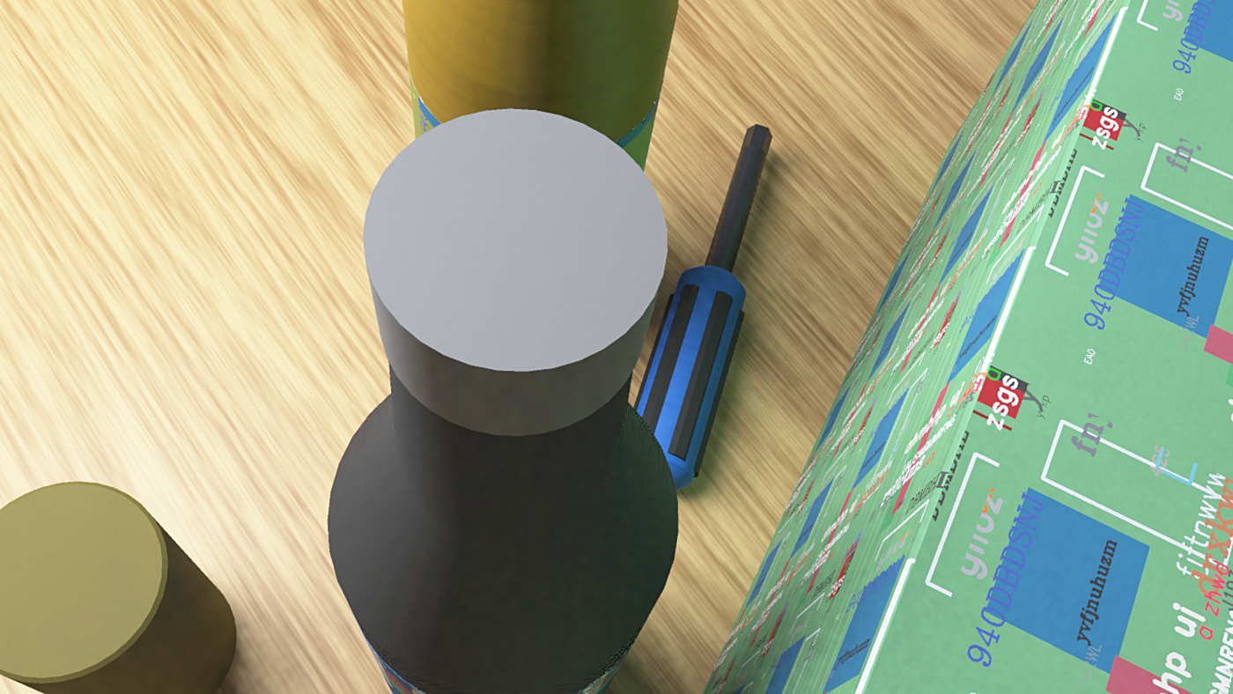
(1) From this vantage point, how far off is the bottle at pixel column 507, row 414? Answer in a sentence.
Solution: Its depth is about 11.7 centimeters.
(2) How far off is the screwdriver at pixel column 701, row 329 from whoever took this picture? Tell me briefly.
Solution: 34.6 centimeters from the camera.
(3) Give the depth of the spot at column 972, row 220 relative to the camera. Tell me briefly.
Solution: About 24.5 centimeters from the camera.
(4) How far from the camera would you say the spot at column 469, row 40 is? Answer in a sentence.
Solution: It's roughly 23.0 centimeters from the lens.
